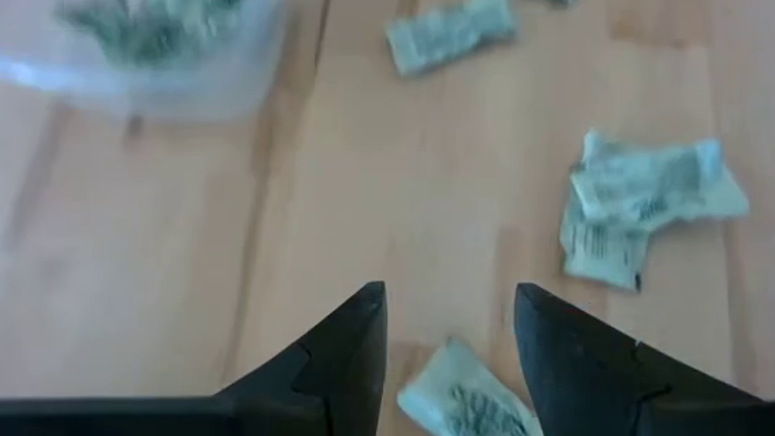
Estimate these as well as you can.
Q: to point at the container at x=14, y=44 how must the gripper move in left right and up down
[A] left: 21.2 cm, down: 6.1 cm [B] left: 21.2 cm, up: 6.1 cm [C] right: 21.2 cm, down: 6.1 cm [D] right: 21.2 cm, up: 6.1 cm
A: B
Q: How far should the end effector advance along its axis to be level with the container?
[A] 15.3 cm [B] 30.3 cm
A: A
